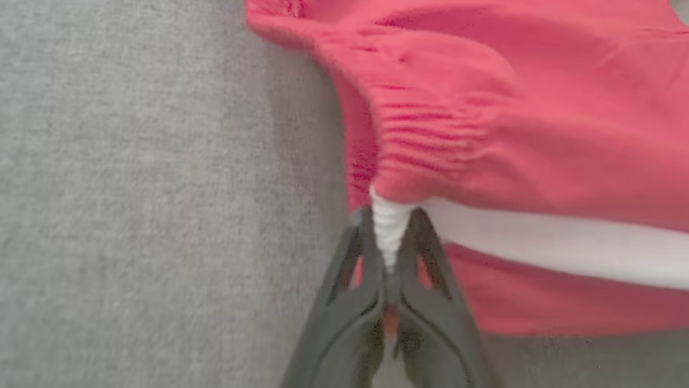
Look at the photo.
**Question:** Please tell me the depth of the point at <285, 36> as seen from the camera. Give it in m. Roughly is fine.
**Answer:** ~0.15 m.

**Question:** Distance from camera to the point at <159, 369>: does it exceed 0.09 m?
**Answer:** Yes.

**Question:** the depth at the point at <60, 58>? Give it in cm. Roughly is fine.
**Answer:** ~16 cm.

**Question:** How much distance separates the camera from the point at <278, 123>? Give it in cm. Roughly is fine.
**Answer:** ~16 cm.

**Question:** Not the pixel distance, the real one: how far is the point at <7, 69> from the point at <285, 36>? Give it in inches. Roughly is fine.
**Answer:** ~3 in.

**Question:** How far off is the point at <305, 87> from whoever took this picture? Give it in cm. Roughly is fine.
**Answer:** ~18 cm.

